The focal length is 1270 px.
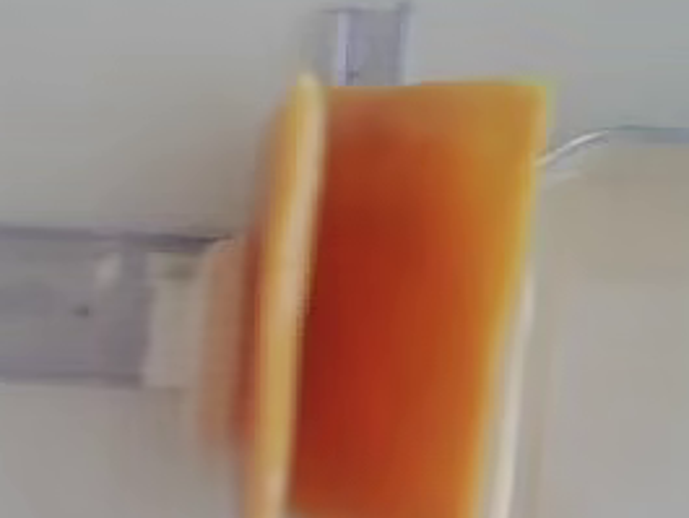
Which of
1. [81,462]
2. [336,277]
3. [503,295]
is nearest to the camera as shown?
[503,295]

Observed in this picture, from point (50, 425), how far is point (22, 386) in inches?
0.43

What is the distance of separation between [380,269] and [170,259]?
6.8cm

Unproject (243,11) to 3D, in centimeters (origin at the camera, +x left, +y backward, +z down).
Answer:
(2.2, -28.3, -5.4)

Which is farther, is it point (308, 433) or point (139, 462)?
point (139, 462)

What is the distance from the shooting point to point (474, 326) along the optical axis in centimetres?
20.5

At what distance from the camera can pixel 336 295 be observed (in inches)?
9.73

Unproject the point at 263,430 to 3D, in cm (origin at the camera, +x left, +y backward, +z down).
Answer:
(1.2, -19.3, 2.6)

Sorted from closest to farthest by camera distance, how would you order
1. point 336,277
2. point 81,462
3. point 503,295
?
point 503,295
point 336,277
point 81,462

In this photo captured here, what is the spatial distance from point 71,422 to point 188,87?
0.08 m

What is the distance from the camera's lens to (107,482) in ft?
0.94

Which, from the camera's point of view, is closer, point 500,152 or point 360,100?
point 500,152

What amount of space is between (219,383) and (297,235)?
8.2 centimetres

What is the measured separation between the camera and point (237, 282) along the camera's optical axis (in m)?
0.24

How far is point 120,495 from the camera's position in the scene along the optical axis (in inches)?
11.25

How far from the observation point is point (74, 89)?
279 mm

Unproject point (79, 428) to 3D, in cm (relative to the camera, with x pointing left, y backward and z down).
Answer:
(6.0, -28.4, 3.8)

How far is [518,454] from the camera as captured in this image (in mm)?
298

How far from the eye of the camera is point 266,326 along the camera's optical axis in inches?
7.40

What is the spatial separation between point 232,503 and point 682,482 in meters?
0.11

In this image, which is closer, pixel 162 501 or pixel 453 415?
pixel 453 415

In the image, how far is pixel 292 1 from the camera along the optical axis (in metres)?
0.28

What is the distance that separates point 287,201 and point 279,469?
0.04 metres
